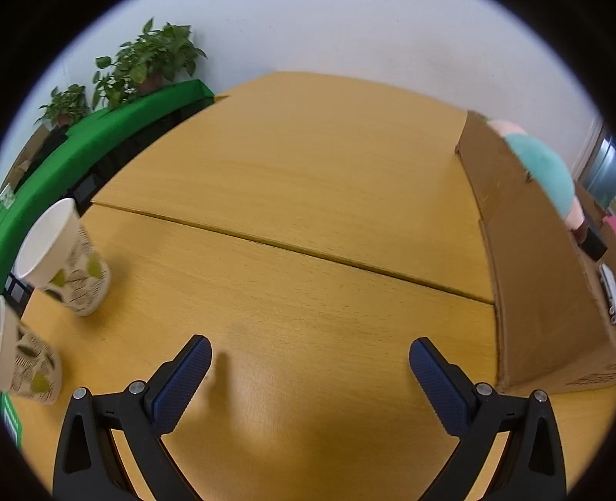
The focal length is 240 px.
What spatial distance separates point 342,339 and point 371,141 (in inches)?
10.00

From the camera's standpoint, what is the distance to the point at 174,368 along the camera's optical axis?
0.075m

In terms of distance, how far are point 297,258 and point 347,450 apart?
0.118 m

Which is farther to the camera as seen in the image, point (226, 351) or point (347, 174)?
point (347, 174)

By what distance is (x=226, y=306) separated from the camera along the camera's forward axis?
0.133m

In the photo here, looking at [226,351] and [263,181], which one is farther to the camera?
[263,181]

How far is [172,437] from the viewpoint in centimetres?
8.5

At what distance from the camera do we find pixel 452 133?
352 mm

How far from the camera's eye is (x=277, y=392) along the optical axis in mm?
107

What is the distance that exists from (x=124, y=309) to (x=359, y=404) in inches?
6.26

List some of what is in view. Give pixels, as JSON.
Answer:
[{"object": "paper cup", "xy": [66, 258]}]

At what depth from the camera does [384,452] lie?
0.288 feet

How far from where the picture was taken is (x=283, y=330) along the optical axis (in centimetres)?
12.6

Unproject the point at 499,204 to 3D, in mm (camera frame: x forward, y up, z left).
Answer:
(157, 56, -170)

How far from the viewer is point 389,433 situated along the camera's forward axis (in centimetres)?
9.4

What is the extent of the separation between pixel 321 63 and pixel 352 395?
90.6cm

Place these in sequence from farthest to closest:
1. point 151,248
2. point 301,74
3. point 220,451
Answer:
point 301,74, point 151,248, point 220,451

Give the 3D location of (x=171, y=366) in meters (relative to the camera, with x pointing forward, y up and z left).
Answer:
(0.076, -0.039, 0.054)
